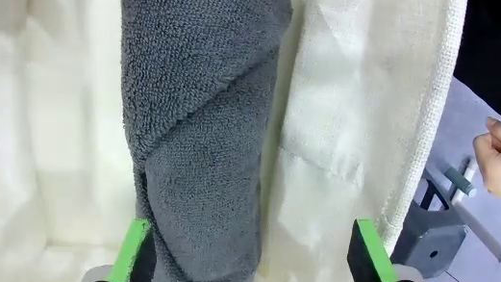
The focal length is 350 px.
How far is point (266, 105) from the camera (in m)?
0.173
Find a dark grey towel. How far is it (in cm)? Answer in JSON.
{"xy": [206, 12], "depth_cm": 13.2}
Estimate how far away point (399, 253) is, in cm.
118.8
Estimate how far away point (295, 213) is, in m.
0.247
